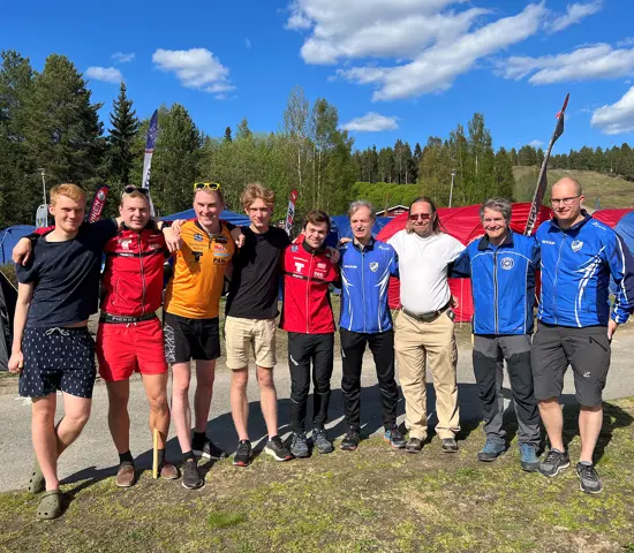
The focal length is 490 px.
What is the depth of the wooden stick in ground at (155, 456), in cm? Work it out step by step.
Opposite edges: (155, 428), (155, 479)
Actual size: about 35.1 cm
Size in the image = 479 - 428 = 51 px
Depth = focal length * actual size / size in the image = 490 * 35.1 / 51 = 337.2 cm
